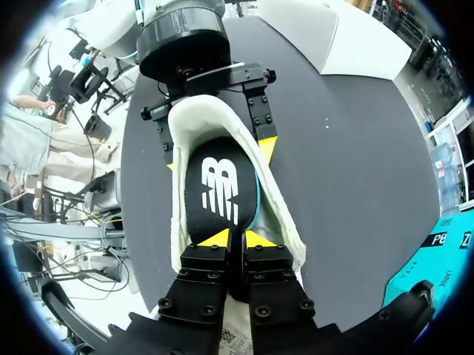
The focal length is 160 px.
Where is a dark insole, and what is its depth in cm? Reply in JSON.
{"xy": [221, 195], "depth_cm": 11.7}
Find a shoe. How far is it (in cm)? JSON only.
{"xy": [218, 155], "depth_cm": 12.5}
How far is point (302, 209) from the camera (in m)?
0.177
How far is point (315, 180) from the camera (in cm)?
18.4
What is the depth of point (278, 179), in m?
0.190
